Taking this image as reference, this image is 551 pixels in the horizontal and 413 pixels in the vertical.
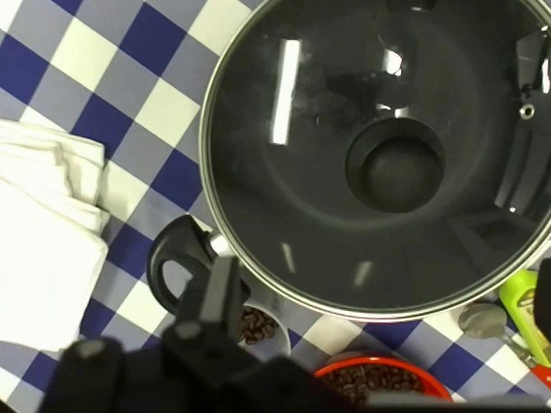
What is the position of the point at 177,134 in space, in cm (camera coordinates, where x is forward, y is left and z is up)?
(47.0, 8.5, 6.3)

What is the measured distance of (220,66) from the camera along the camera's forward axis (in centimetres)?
34.2

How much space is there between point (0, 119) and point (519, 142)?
421mm

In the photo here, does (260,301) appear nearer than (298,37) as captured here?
No

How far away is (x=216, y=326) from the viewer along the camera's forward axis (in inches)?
4.61

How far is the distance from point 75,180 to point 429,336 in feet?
1.19

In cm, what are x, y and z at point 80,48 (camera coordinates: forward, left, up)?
(45.1, 16.1, 13.0)

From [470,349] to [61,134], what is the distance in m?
0.43

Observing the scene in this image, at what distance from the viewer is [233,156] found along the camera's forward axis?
37.4 centimetres

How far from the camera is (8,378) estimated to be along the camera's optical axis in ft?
1.88

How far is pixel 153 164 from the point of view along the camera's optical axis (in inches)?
18.95

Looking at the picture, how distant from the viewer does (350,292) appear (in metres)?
0.40

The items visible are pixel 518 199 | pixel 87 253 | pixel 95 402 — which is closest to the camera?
pixel 95 402

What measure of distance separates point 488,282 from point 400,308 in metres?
0.07

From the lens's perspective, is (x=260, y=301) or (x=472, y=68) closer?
(x=472, y=68)

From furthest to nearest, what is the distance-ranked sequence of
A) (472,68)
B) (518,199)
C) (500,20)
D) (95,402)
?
(518,199), (472,68), (500,20), (95,402)

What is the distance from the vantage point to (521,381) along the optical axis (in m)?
0.54

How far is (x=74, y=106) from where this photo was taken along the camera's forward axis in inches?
18.42

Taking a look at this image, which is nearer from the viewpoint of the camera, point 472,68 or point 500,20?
point 500,20

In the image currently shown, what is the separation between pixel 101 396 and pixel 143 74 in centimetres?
39.6

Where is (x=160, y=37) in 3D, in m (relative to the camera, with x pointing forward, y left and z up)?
(0.444, 0.093, 0.138)

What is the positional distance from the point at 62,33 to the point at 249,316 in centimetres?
29.0

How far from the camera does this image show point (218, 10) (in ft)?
1.42
